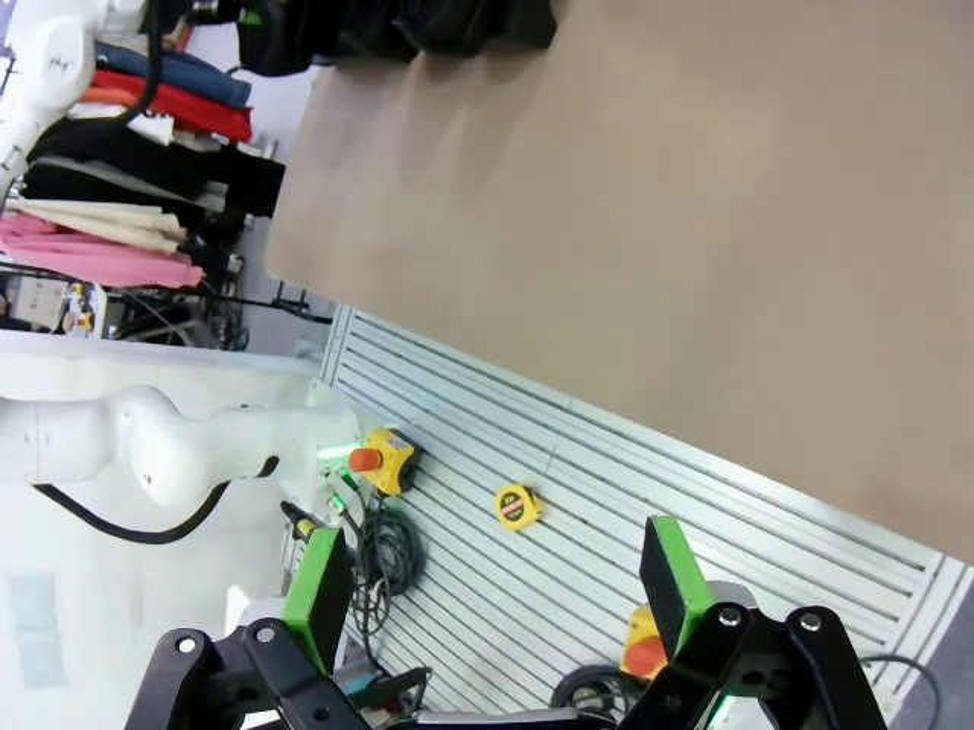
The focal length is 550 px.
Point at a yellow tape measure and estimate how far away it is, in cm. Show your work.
Pixel: (516, 507)
Edge pixels: (507, 485), (527, 525)
Apparent size = √((527 - 507)² + (525 - 485)²) = 45 px
Physical size ≈ 5.9 cm
Distance = focal length × physical size / apparent size = 550 × 5.9 / 45 = 72.1 cm
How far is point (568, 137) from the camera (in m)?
0.55
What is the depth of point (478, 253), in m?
0.62
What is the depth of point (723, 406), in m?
0.44
